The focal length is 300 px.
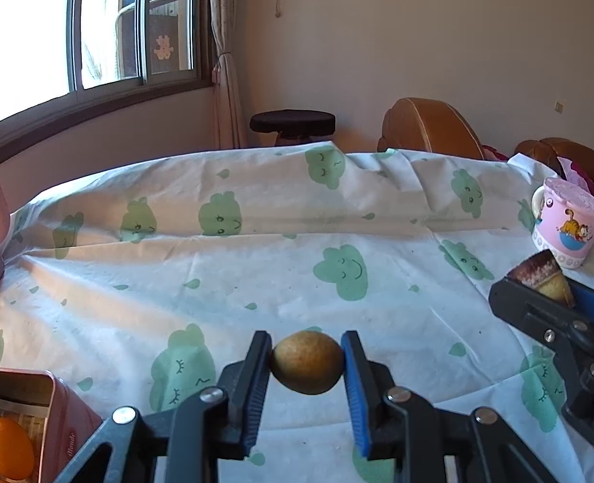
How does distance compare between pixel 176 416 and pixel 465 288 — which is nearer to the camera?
pixel 176 416

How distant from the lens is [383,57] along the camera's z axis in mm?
1869

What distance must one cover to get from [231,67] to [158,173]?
6.722 ft

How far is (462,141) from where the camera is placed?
103.9 cm

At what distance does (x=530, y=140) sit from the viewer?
1778mm

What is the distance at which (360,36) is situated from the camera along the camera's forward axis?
5.964ft

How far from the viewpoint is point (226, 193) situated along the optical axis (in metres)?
0.288

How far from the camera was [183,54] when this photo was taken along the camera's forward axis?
169.3 centimetres

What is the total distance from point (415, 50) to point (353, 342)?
2427 millimetres

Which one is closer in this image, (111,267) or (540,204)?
(111,267)

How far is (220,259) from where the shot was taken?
0.248m

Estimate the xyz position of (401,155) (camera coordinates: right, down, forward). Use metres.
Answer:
(0.126, -0.106, 0.330)

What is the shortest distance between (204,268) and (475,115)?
2500 millimetres

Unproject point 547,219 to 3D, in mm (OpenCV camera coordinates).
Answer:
(296, -35, 253)

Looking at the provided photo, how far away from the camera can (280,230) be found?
0.912 feet

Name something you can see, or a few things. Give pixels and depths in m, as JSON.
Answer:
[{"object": "small round brown fruit", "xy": [307, 362], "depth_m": 0.096}, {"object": "counter", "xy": [266, 274], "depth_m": 0.234}]

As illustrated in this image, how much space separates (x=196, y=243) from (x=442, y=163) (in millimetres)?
299

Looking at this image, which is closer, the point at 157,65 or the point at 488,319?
the point at 488,319
